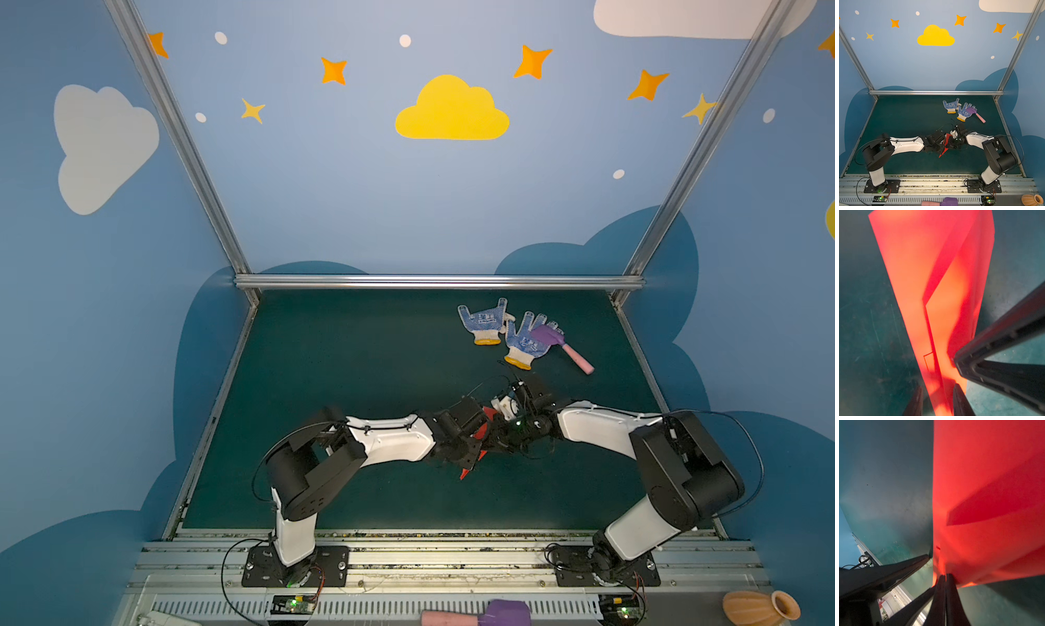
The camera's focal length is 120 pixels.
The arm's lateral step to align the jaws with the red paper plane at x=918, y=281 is 0.6 inches to the left.
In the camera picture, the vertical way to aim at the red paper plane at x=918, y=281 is up.
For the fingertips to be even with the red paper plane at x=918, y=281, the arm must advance 1.2 inches.
